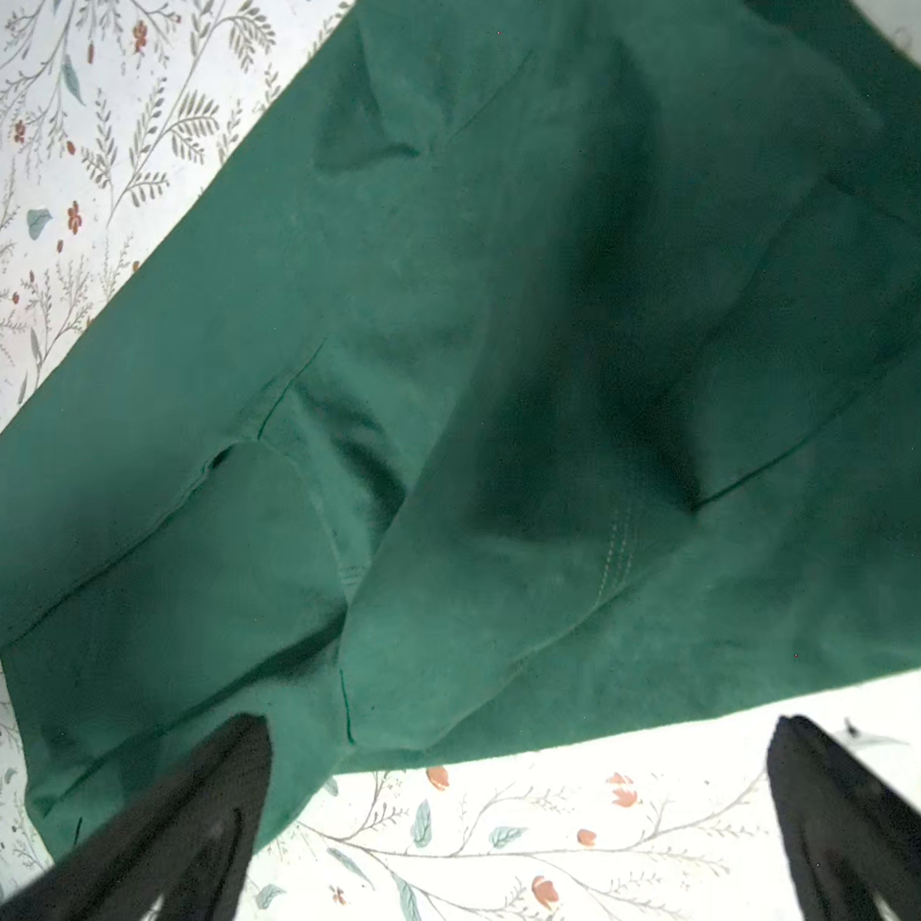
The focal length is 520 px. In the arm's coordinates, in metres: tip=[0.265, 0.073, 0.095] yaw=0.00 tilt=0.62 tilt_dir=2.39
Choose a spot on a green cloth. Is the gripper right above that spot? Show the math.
Green cloth: at (651, 372)
Where the gripper would land: (627, 608)
Gap right in the image ≈ 0.009 m
Gap up in the image ≈ 0.067 m
Image right, in the arm's axes = (cos(yaw), sin(yaw)) = (cos(0.00), sin(0.00)) = (1.000, 0.000)
Image up, in the arm's axes = (-sin(yaw), cos(yaw)) = (0.000, 1.000)
Move = gap right * image right + gap up * image up = 0.009 * (1.000, 0.000) + 0.067 * (0.000, 1.000) = (0.009, 0.067) m
New position = tip + move = (0.265, 0.073) + (0.009, 0.067) = (0.274, 0.140) m
Length of the move = sqrt(0.009^2 + 0.067^2) = 0.068 m
Lined up (within 0.02 m)? 0.068 >= 0.02, so no
